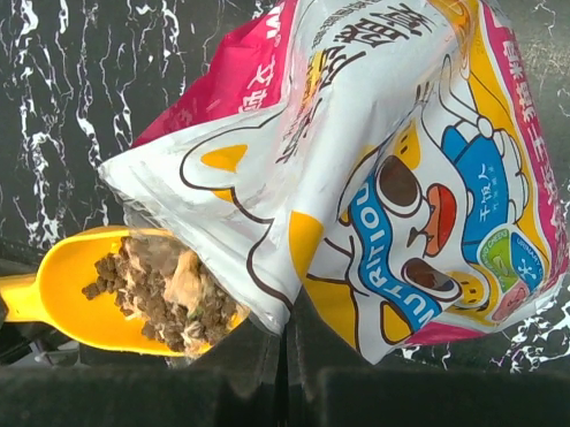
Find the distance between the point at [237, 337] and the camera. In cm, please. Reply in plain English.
Somewhere near 9.5 cm.

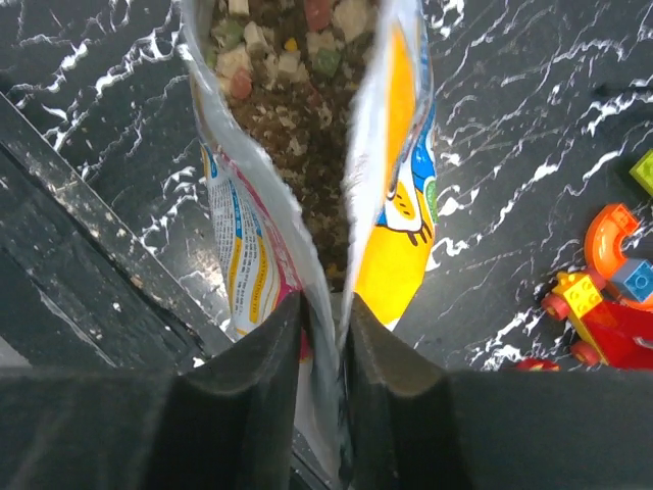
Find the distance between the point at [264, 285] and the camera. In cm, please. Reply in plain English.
Somewhere near 17.6 cm.

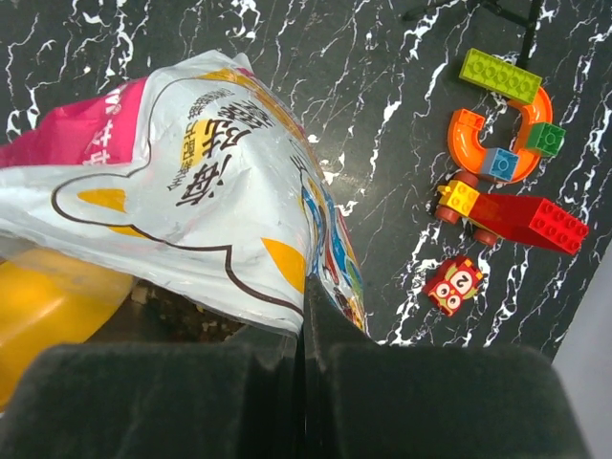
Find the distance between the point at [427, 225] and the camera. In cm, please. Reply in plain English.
Somewhere near 47.0 cm.

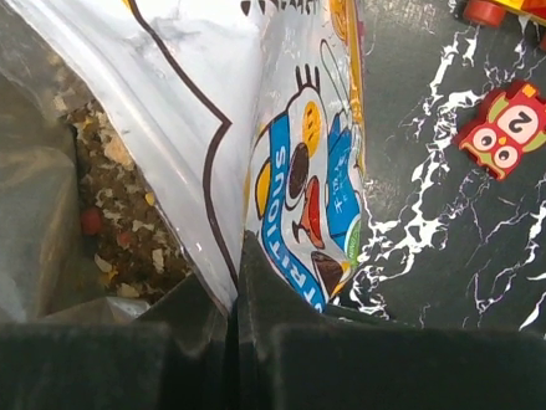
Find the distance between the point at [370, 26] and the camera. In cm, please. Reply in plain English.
Somewhere near 37.7 cm.

